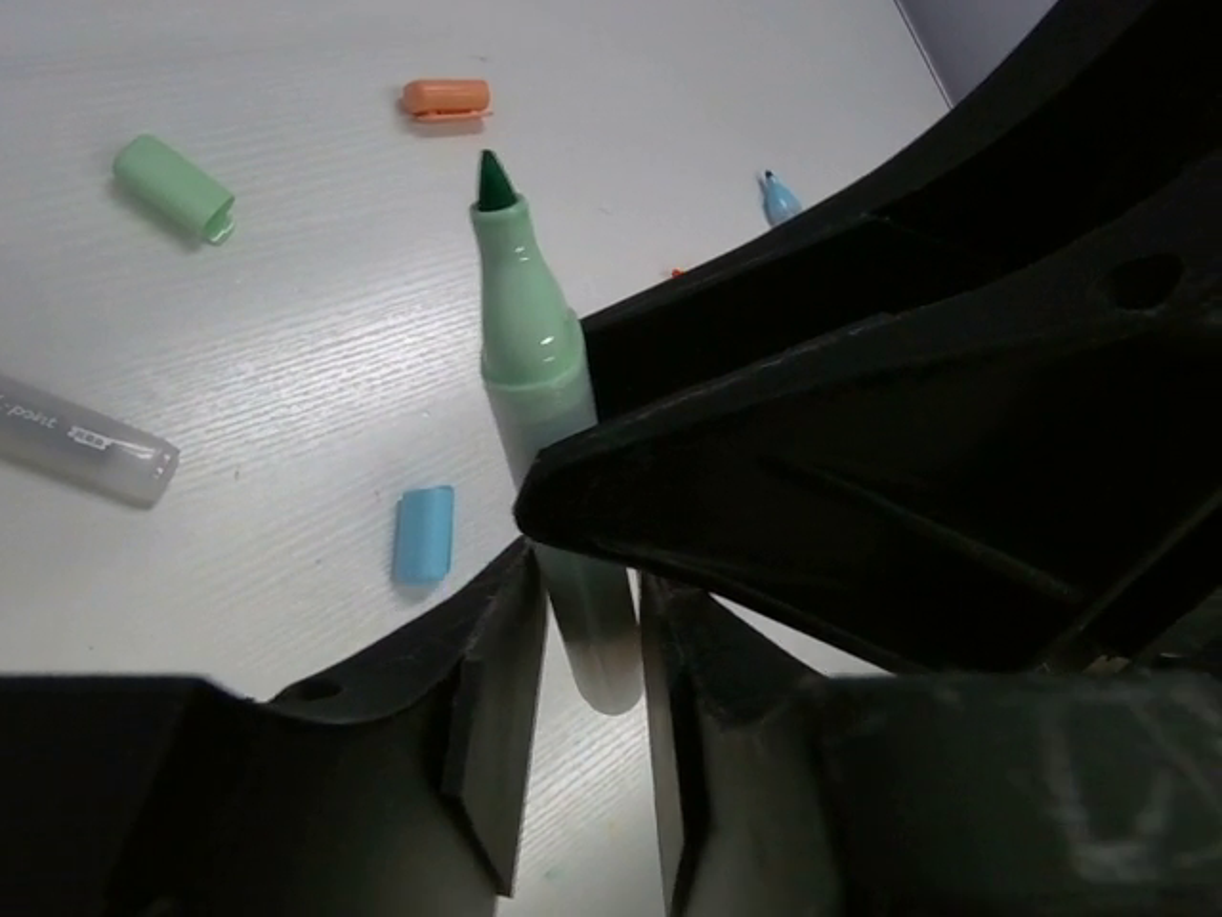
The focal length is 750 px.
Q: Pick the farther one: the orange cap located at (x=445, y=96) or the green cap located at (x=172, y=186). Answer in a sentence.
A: Comparing the green cap located at (x=172, y=186) and the orange cap located at (x=445, y=96), the more distant object is the orange cap.
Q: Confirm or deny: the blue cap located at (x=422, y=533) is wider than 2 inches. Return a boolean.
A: false
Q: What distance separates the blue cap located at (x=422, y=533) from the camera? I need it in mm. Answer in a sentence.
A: Measured from the camera, the blue cap located at (x=422, y=533) is 315 millimeters away.
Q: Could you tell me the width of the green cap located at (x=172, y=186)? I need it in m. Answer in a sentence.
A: Measured across, the green cap located at (x=172, y=186) comes to 0.026 meters.
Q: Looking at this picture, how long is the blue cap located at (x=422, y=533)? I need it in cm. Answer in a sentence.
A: End to end, the blue cap located at (x=422, y=533) spans about 4.0 centimeters.
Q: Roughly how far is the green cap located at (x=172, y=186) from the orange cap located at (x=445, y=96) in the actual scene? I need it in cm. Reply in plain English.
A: Straight-line distance, the green cap located at (x=172, y=186) to the orange cap located at (x=445, y=96): 13.9 centimeters.
